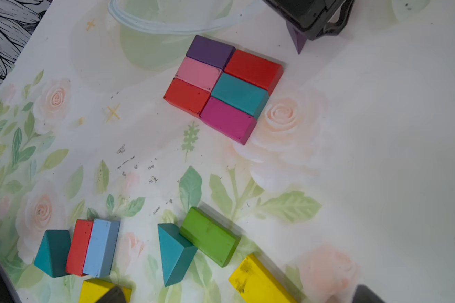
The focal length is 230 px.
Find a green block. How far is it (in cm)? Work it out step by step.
Location: (201, 229)
Endpoints: (184, 220), (232, 254)
Span in the image = √((232 - 184)² + (254 - 220)²) = 59 px
True span ≈ 6.1 cm
Distance = focal length × true span / span in the image = 230 × 6.1 / 59 = 23.8 cm
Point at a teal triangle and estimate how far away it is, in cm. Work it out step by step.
Location: (178, 250)
Endpoints: (161, 255), (196, 251)
Span in the image = √((196 - 161)² + (255 - 251)²) = 35 px
True span ≈ 3.4 cm
Distance = focal length × true span / span in the image = 230 × 3.4 / 35 = 22.3 cm
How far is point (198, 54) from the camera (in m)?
0.287
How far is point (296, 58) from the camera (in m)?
0.257
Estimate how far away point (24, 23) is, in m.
0.471
